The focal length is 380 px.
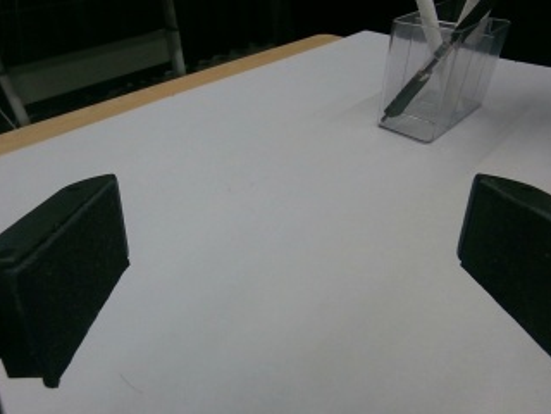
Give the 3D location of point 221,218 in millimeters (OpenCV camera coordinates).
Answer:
(-41, 8, 282)

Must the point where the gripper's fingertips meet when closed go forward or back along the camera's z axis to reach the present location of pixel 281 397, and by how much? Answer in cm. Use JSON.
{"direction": "forward", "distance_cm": 6.5}

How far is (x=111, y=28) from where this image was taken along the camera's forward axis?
188.7 centimetres

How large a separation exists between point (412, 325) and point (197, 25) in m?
2.397

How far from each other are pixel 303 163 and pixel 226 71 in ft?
1.037

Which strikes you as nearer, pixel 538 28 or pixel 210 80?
pixel 210 80

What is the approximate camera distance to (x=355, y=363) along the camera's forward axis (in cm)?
19.0

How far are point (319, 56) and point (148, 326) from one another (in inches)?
19.59

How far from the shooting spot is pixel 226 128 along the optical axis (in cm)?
39.7

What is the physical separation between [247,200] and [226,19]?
2.383 m

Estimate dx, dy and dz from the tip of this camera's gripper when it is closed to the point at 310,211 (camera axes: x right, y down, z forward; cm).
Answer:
(2.0, 0.1, 17.4)

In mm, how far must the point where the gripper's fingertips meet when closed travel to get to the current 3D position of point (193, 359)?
122

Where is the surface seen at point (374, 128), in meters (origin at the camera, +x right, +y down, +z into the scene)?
(0.102, -0.081, 0.389)

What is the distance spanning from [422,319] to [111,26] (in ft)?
7.067

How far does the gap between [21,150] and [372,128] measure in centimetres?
35.6

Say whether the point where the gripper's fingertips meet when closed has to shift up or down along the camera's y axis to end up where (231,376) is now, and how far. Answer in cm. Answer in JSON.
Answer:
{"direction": "down", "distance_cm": 8.3}

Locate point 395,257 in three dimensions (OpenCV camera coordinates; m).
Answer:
(0.078, 0.033, 0.246)

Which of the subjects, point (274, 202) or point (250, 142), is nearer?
point (274, 202)

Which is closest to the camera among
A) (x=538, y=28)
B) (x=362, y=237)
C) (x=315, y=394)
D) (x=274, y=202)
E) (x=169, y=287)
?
(x=315, y=394)

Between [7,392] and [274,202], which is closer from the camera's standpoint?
[7,392]

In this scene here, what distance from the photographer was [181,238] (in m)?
0.265

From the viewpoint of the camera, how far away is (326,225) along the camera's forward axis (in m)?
0.273

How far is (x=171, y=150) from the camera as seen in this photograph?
361 mm

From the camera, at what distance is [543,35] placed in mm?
685

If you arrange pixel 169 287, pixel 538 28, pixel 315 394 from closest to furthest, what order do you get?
pixel 315 394 < pixel 169 287 < pixel 538 28

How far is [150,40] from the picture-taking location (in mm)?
1808

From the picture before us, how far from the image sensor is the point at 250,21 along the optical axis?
8.050 feet
